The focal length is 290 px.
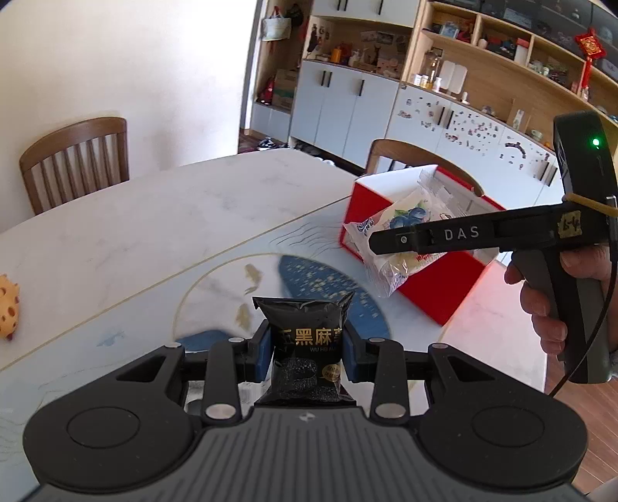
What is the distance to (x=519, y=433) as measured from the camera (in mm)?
41

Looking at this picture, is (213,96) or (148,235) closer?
(148,235)

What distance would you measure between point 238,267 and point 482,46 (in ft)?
7.255

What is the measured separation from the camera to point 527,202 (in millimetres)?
1494

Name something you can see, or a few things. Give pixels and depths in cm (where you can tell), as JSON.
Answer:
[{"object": "cabinet wall", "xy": [348, 100], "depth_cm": 213.2}, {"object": "white snack bag", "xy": [402, 216], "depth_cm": 22.4}, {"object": "orange toy", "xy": [8, 305]}, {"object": "red box", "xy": [425, 286], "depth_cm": 34.9}, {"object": "worktop", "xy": [155, 216], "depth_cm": 41.8}]

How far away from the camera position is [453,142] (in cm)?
171.2

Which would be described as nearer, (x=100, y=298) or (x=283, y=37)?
(x=100, y=298)

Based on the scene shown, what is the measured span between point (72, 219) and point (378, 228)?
482mm

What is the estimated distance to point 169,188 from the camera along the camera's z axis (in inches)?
19.24

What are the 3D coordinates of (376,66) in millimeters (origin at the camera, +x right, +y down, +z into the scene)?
(587, -1602, 1999)

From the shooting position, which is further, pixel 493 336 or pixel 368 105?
pixel 368 105

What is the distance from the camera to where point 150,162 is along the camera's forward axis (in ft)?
3.556

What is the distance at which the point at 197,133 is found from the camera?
118.6 cm

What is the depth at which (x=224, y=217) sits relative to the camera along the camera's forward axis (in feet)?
1.467

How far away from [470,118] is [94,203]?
205.5 cm

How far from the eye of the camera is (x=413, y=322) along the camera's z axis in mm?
347

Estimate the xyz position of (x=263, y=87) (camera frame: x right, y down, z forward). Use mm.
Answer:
(-476, -1848, 2749)

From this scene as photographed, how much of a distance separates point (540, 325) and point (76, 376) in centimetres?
40.4
